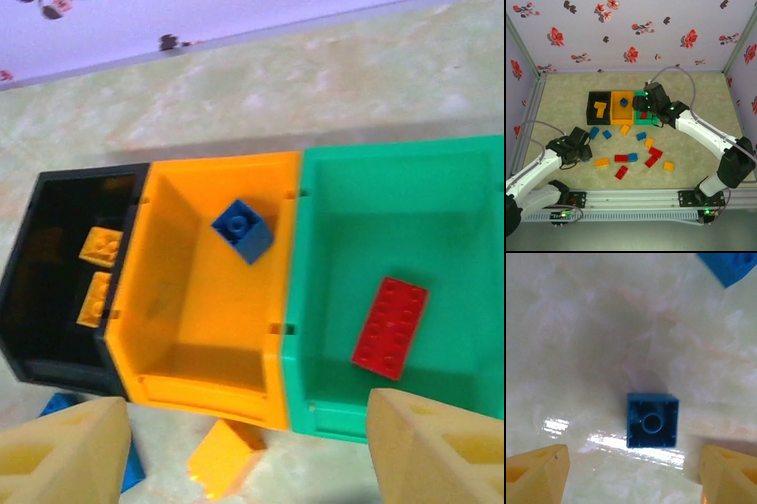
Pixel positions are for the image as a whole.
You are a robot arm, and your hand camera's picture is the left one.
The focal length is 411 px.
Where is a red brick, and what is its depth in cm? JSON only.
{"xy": [390, 328], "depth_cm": 26.8}
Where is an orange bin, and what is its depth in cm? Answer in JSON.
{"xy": [183, 310], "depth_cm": 34.9}
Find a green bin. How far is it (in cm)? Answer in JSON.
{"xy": [362, 236], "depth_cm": 31.9}
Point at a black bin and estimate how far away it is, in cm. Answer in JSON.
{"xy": [32, 341], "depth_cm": 35.2}
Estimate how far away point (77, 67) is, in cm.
57.5
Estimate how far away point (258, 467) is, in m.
0.29
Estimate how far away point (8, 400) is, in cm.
38.4
